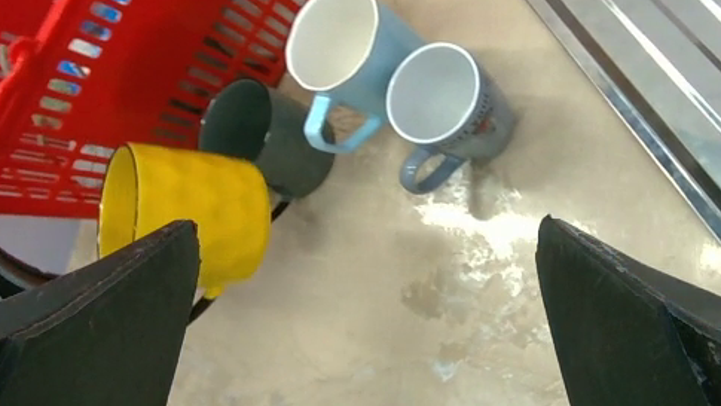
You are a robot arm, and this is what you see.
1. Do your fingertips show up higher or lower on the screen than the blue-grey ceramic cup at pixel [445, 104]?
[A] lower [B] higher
[A]
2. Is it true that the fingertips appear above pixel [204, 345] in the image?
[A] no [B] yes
[B]
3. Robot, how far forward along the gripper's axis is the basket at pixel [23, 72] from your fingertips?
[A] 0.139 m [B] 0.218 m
[B]
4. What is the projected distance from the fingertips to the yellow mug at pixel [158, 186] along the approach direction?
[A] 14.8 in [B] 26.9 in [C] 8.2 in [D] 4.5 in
[D]
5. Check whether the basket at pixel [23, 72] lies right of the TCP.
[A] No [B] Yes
[A]
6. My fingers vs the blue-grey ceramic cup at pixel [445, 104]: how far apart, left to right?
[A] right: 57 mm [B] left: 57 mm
[A]
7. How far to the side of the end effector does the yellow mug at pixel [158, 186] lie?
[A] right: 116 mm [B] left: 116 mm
[B]
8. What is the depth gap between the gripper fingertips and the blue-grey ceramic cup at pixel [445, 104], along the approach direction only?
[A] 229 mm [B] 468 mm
[A]
